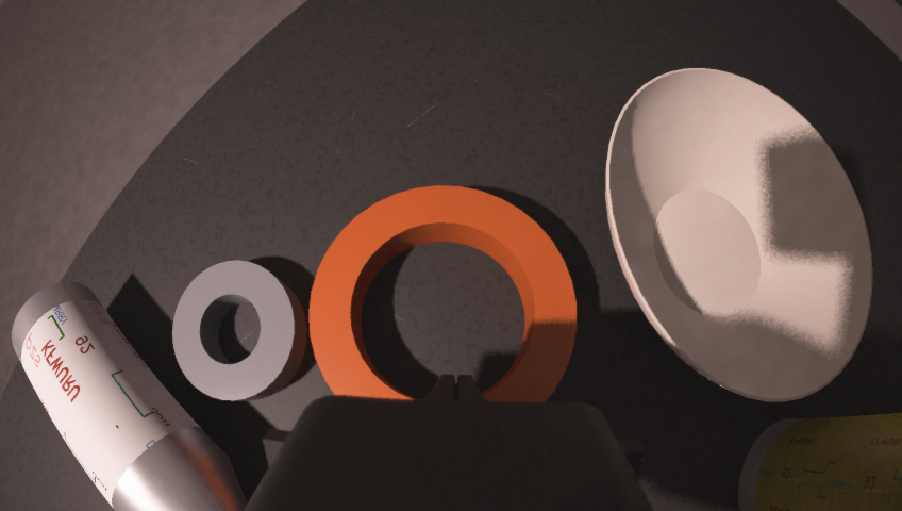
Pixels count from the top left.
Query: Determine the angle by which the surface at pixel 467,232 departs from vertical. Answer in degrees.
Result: 0
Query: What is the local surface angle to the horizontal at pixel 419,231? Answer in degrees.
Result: 89
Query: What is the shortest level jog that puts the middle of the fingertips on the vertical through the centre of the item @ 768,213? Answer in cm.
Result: 15.3
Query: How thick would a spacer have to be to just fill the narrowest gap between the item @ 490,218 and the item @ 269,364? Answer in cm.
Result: 0.8
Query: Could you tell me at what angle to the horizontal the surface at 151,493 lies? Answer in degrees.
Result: 15
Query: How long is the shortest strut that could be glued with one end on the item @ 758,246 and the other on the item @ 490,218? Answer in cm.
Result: 2.3
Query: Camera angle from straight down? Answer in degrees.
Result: 18
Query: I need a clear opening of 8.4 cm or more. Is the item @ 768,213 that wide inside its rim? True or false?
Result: True
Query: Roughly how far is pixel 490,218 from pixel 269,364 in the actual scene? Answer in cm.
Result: 11.5
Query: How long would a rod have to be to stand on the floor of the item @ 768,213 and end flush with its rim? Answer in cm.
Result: 5.1
